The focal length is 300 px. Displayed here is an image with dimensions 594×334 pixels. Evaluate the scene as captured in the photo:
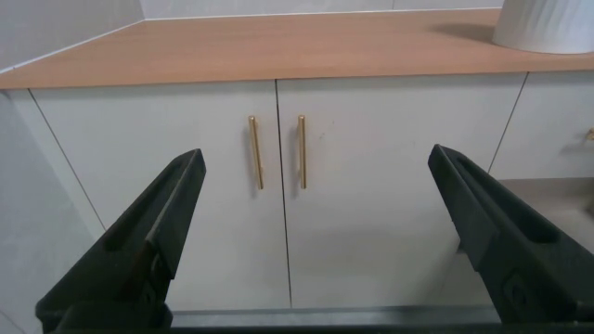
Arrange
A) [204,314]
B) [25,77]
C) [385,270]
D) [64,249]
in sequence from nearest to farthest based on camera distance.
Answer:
[25,77]
[64,249]
[385,270]
[204,314]

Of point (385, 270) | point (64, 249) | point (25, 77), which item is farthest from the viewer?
point (385, 270)

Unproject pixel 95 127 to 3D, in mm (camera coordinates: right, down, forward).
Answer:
(-328, -69, 487)

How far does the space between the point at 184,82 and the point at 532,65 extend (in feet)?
1.650

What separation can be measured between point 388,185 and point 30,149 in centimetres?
61.9

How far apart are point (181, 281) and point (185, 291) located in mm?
45

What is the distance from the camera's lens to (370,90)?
456 millimetres

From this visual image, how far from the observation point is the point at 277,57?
0.477 meters

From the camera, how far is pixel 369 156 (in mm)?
527

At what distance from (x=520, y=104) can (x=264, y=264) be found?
578 mm

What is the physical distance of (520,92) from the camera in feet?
1.530

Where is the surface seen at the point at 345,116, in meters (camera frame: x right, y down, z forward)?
(0.076, -0.085, 0.481)

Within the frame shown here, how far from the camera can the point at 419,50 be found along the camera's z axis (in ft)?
1.627

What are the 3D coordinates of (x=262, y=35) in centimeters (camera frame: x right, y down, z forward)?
(-7.4, -28.1, 63.5)

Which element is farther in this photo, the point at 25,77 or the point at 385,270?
the point at 385,270

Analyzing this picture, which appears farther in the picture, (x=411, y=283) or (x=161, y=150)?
(x=411, y=283)

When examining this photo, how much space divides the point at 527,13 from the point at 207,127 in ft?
1.686

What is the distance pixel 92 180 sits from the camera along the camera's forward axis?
54.8cm

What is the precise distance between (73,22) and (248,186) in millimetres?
476

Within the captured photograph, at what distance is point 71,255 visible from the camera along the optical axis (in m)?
0.582

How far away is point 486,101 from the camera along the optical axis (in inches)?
18.57

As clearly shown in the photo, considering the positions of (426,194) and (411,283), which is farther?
(411,283)

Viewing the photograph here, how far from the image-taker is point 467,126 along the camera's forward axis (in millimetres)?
497
